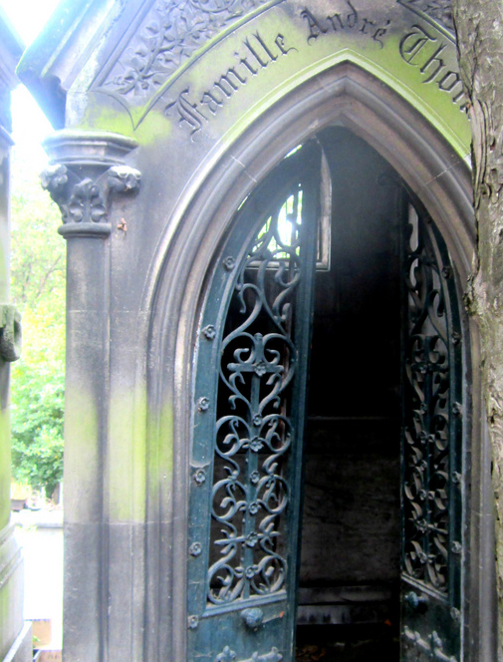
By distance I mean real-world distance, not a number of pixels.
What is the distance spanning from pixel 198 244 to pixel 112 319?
0.49 m

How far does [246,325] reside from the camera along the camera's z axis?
360 cm

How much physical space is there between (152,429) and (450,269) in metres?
1.59

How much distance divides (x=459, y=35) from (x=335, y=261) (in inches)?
189

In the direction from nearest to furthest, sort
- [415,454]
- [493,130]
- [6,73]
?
1. [493,130]
2. [415,454]
3. [6,73]

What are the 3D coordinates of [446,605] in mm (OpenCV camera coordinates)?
(948, 1332, 3630)

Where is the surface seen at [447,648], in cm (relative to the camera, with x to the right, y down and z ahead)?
(95, 154, 362)

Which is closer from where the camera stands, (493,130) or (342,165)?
(493,130)

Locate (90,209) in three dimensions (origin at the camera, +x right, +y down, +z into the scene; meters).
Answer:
(-0.67, -0.50, 3.24)

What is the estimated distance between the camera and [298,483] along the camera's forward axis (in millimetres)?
3777

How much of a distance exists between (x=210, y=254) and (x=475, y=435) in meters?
1.44

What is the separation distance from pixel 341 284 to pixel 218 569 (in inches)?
134

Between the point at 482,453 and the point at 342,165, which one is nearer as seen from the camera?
the point at 482,453

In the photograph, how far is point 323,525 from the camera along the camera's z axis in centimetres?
656

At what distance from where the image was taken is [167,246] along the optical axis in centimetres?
326

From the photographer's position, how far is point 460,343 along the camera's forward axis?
355cm

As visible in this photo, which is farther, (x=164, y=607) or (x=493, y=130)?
(x=164, y=607)

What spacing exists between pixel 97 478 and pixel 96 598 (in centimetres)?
51

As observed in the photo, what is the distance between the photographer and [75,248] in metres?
3.27

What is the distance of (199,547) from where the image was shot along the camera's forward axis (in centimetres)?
344

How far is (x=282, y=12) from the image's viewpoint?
11.0 ft

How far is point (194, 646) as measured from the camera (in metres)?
3.48

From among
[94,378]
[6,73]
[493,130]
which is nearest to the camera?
[493,130]
